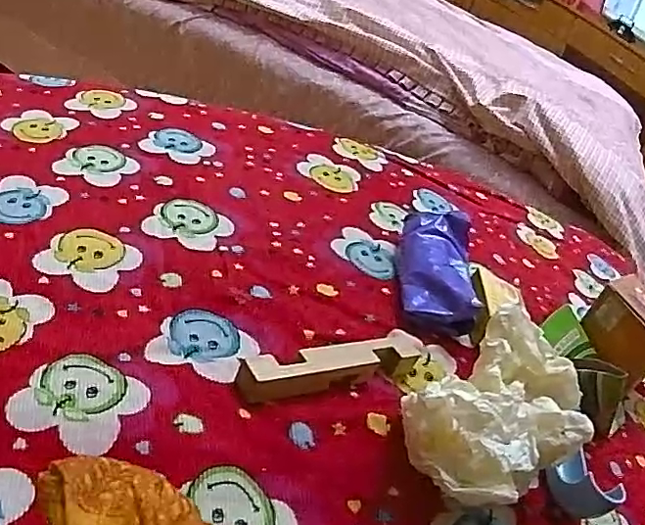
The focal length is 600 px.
> Tell me by how much the point at (x=492, y=26) is farther from the camera than the point at (x=554, y=392). I need it in centimeters. Round it. Answer in JSON.
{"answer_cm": 202}
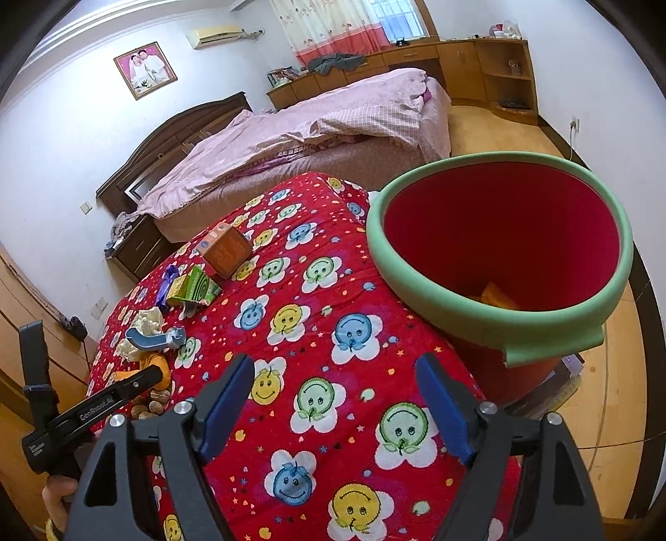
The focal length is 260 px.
> Tell me by how much the point at (x=148, y=373) is farther from the camera than the point at (x=405, y=346). I need it in centimeters. Round it. Answer in JSON.
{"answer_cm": 3}
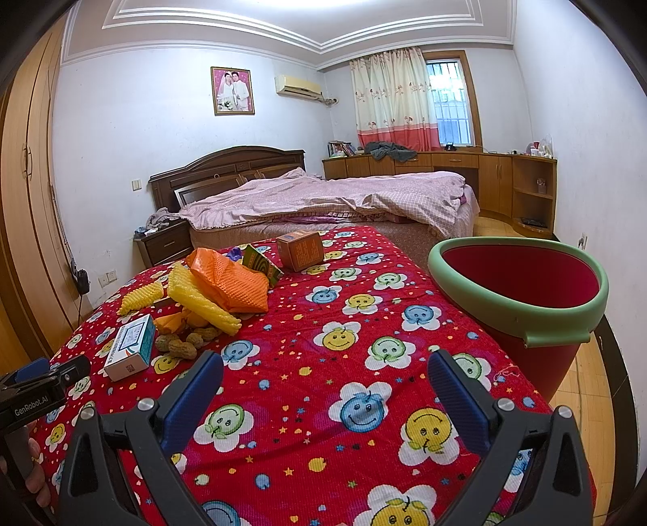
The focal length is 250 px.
> Tell me by how much the point at (x=347, y=230) is farther from the camera than the point at (x=349, y=256). I need it in centimeters. Round it. Answer in JSON.
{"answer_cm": 14}
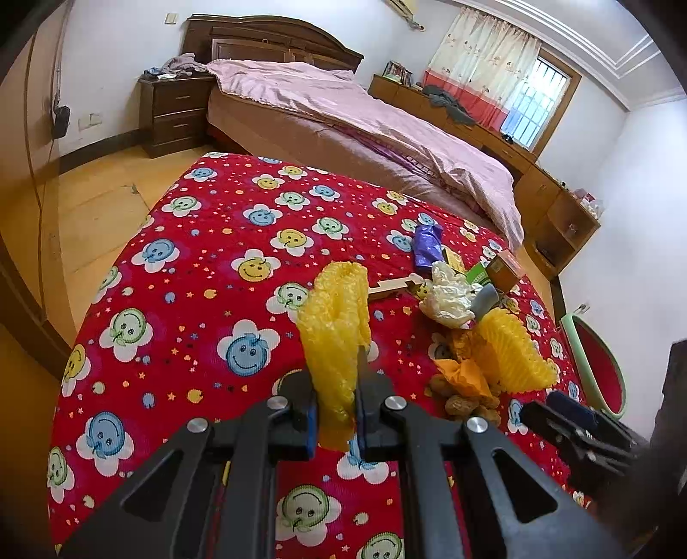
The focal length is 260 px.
> Tell me by how much the point at (x=387, y=371) is farther from the camera than the point at (x=338, y=382). I need it in centimeters. Round it. Answer in JSON.
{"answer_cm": 10}
